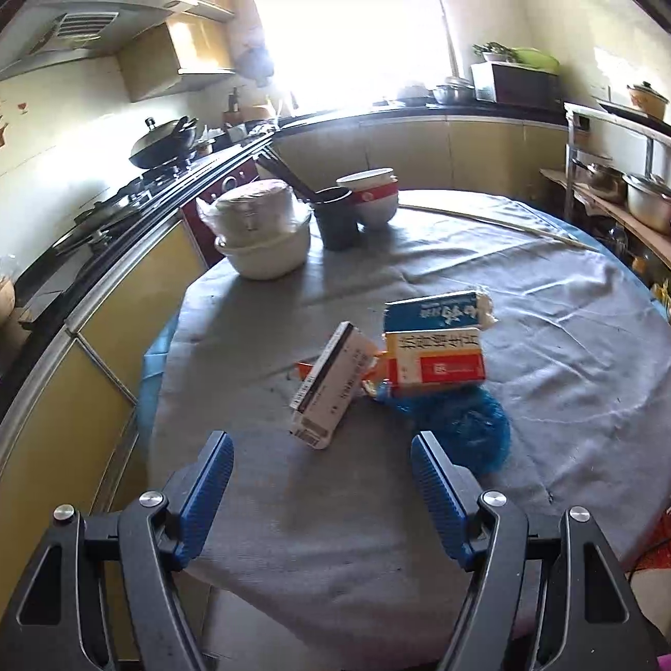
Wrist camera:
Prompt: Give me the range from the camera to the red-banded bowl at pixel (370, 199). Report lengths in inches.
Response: 20.6in

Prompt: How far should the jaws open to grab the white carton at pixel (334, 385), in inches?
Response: 2.0in

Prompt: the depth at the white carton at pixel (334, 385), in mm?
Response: 306mm

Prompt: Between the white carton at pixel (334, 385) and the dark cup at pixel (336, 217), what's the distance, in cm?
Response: 34.6cm

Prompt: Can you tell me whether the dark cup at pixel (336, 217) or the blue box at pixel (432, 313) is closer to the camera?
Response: The blue box

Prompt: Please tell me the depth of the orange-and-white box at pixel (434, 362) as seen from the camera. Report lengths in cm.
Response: 24.1cm

